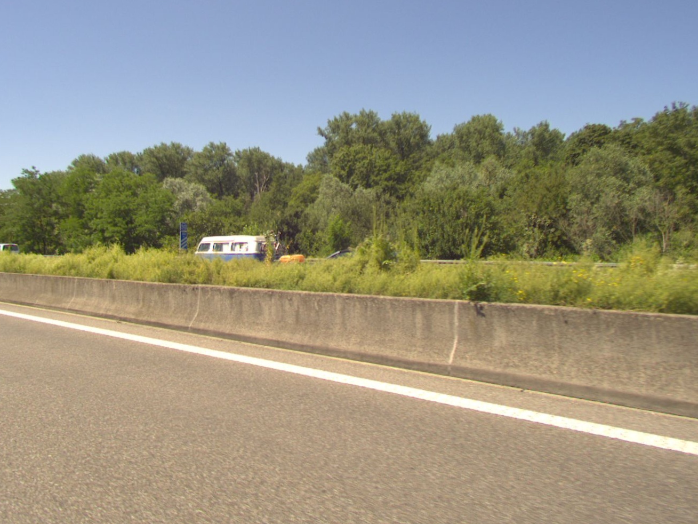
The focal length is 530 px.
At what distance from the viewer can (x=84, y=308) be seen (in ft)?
38.9

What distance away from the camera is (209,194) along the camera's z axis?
69.8m

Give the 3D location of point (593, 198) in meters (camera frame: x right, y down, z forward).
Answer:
(19.00, -4.95, 44.50)

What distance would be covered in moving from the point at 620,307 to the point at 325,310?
12.3 ft

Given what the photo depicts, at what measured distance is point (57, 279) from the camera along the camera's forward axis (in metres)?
13.0

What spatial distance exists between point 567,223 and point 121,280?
40282 mm

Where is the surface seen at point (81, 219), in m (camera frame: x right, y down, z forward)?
(-35.01, -5.39, 65.92)

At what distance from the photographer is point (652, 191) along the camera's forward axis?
1650 inches

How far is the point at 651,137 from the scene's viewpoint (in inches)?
2475

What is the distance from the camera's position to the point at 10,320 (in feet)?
35.1

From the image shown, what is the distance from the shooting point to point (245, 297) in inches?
354

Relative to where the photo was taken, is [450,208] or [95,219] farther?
[95,219]

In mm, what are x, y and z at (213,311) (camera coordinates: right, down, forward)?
(-2463, 873, 9425)

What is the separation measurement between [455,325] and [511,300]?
27.8 inches

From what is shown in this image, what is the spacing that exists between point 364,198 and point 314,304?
52.5 metres

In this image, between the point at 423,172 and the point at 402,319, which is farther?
the point at 423,172

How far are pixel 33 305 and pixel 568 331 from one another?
1289 cm

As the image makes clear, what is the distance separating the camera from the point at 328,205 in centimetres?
6738

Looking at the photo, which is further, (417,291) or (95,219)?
(95,219)

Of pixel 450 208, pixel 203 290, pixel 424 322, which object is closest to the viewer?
pixel 424 322

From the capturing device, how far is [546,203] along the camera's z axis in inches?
1774

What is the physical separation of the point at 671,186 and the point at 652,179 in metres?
8.69

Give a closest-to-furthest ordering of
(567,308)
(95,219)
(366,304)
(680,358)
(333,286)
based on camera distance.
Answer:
(680,358), (567,308), (366,304), (333,286), (95,219)
